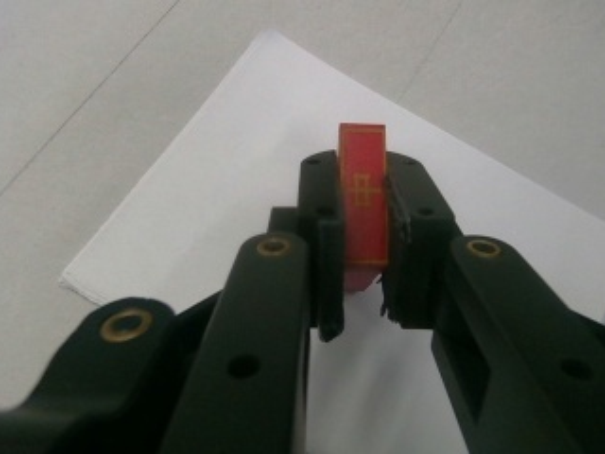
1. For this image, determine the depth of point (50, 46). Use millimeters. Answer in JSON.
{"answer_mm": 153}
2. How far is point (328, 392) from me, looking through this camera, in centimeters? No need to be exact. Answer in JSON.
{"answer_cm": 12}
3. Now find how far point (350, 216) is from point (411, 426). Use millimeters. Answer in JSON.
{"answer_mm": 63}
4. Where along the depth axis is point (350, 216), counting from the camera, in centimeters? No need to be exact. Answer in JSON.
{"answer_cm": 10}
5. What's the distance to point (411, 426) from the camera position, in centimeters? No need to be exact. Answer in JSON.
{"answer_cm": 11}
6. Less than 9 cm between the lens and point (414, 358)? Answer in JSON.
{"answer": false}
